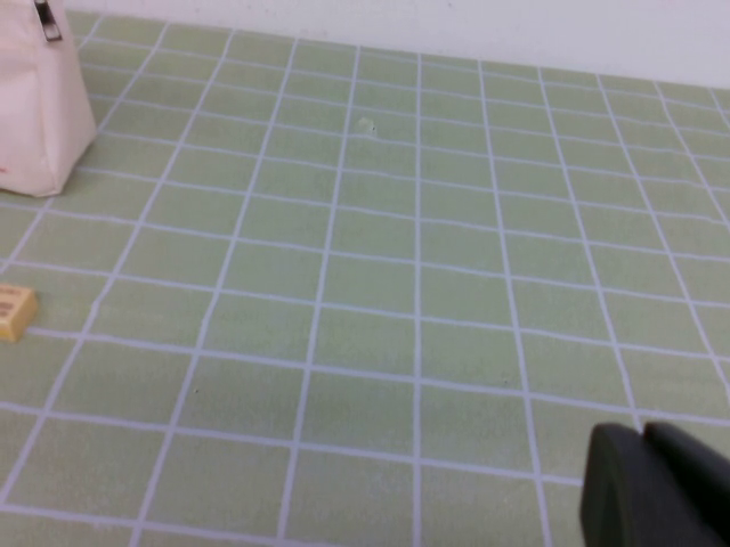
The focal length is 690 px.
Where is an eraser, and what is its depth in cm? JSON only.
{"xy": [18, 304], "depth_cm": 26.6}
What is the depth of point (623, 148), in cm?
43.6
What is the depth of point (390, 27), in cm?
49.3
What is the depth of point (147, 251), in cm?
31.0
